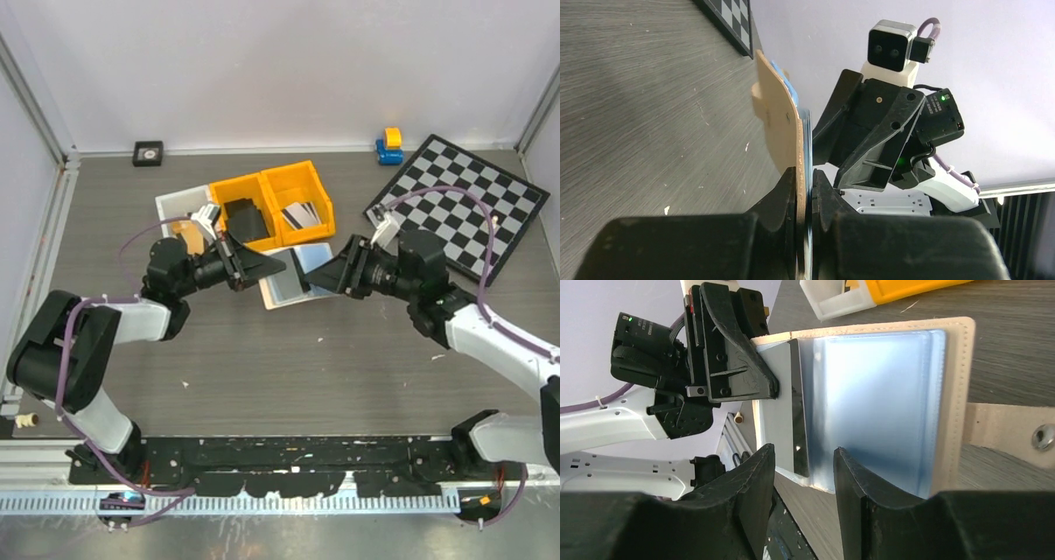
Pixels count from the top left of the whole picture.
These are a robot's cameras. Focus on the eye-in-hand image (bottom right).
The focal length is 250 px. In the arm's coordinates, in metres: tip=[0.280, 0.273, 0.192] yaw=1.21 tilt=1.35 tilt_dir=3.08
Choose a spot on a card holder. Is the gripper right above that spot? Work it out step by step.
Card holder: at (887, 396)
Spot straight below the gripper: (816, 451)
Error right in the image ≈ 0.054 m
Error up in the image ≈ 0.017 m
Image right, in the arm's axes = (cos(yaw), sin(yaw)) = (cos(1.21), sin(1.21)) = (0.353, 0.936)
Image up, in the arm's axes = (-sin(yaw), cos(yaw)) = (-0.936, 0.353)
Move = error right × image right + error up × image up = 0.054 × (0.353, 0.936) + 0.017 × (-0.936, 0.353) = (0.003, 0.057) m
Goal = tip + move = (0.280, 0.273) + (0.003, 0.057) = (0.283, 0.330) m
Distance to move = √(0.003² + 0.057²) = 0.057 m
Lined up (within 0.02 m)? 0.057 ≥ 0.02, so no
